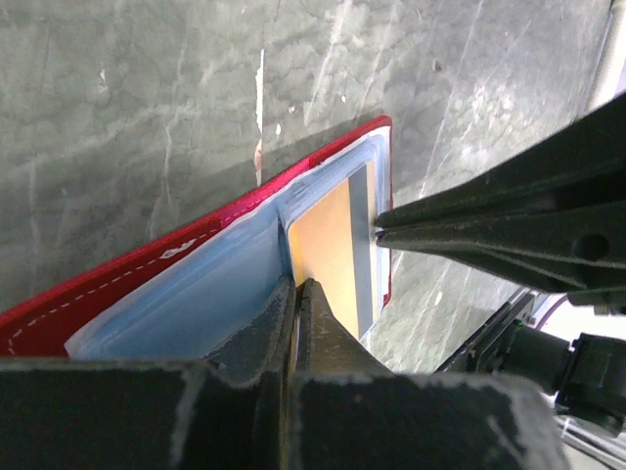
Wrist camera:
<question>Estimate how far from the lens the surface at column 148, row 271 is. In centimeters, please.</question>
<answer>Around 11.1 centimetres.</answer>
<question>Can you tell how far the surface at column 531, row 333 is from the camera, in centimeters?</question>
<answer>Around 44.9 centimetres.</answer>
<question>Farther one, the surface at column 265, row 171 or the surface at column 354, row 110?</question>
<answer>The surface at column 354, row 110.</answer>
